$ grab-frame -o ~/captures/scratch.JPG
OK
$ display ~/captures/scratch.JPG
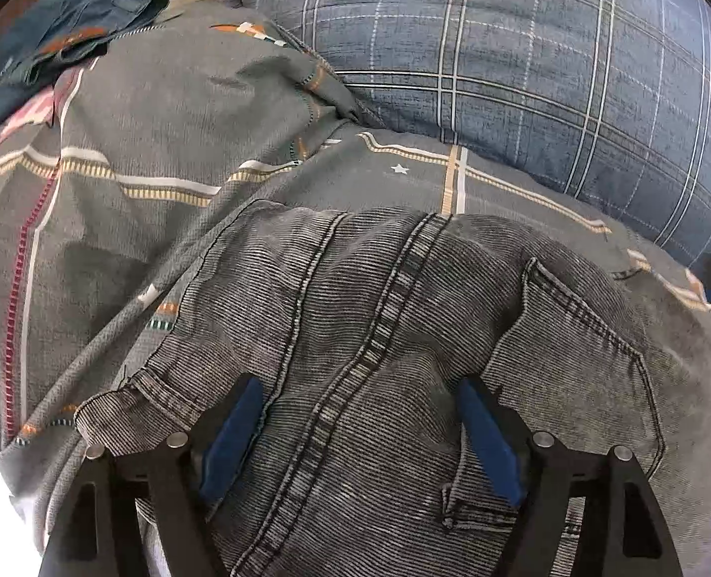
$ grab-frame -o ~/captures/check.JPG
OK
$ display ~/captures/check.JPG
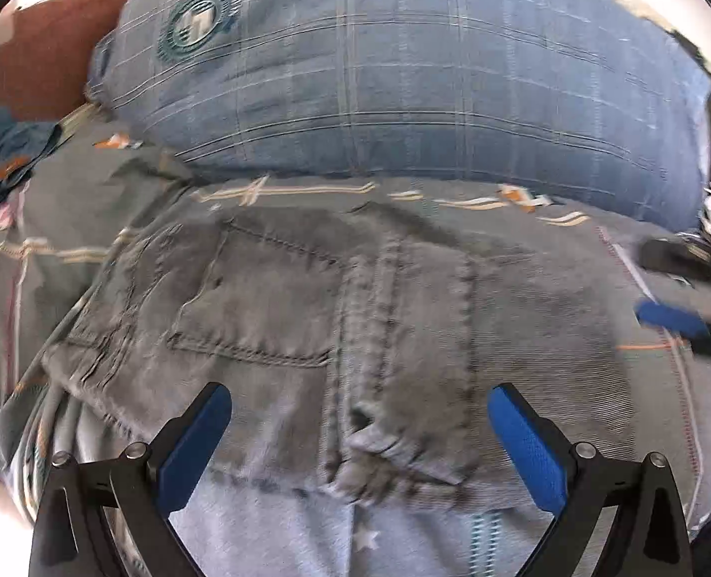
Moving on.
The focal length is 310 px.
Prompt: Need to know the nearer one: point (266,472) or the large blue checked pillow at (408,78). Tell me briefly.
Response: Going with point (266,472).

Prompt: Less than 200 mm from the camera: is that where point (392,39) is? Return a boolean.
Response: False

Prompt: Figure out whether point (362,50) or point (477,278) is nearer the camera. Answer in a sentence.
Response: Point (477,278) is nearer the lens.

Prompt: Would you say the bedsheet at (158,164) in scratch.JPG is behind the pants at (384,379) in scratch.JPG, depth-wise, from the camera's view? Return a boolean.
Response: True

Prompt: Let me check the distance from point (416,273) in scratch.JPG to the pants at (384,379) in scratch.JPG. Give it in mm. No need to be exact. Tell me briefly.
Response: 38 mm

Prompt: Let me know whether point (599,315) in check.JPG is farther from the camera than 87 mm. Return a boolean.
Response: True

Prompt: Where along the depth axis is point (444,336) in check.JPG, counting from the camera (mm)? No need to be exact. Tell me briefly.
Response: Roughly 180 mm from the viewpoint.

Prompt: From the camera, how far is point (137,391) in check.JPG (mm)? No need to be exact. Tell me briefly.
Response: Close to 143 mm.

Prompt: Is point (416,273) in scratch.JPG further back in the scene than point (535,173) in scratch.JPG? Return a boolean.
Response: False

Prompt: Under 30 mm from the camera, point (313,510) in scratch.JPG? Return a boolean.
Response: False

